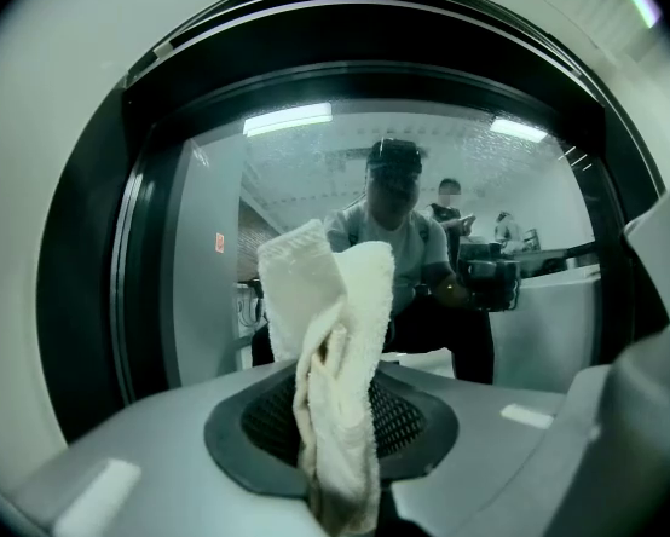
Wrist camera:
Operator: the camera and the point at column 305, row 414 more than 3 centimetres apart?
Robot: Yep
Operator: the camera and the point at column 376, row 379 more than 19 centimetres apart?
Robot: Nope
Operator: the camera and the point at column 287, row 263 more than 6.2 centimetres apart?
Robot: Yep
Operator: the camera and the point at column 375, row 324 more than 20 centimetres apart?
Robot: Nope
